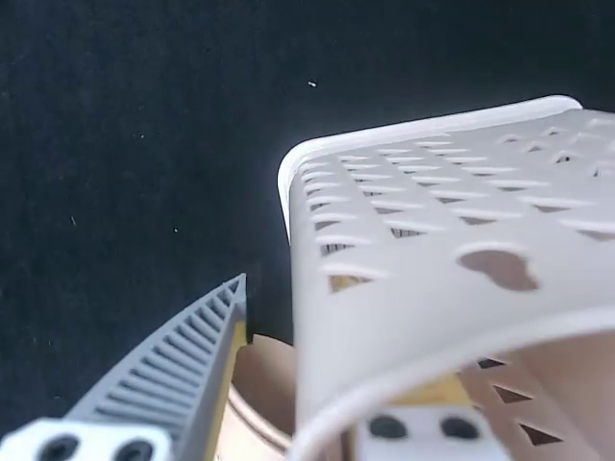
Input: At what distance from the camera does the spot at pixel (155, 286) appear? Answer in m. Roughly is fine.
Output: 0.21m.
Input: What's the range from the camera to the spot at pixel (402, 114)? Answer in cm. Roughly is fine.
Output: 20cm.
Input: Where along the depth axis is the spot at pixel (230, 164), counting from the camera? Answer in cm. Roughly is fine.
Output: 20cm.
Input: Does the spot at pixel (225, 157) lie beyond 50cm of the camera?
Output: No.
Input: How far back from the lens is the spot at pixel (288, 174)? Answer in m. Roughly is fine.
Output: 0.20m.
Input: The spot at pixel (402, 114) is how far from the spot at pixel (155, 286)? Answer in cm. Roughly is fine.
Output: 14cm.
